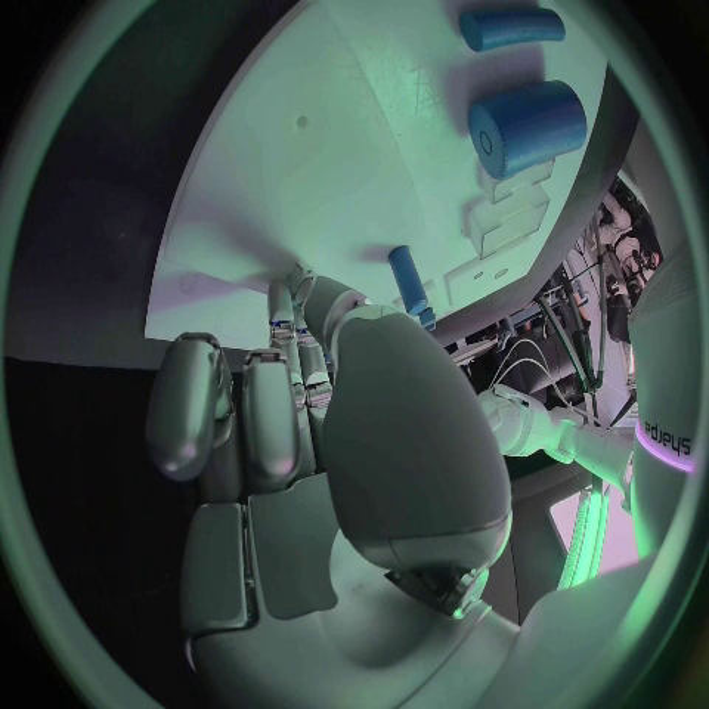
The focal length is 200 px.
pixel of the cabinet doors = Can't see any cabinet doors.
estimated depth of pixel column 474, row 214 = 5in.
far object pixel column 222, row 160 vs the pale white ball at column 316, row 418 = Not in view.
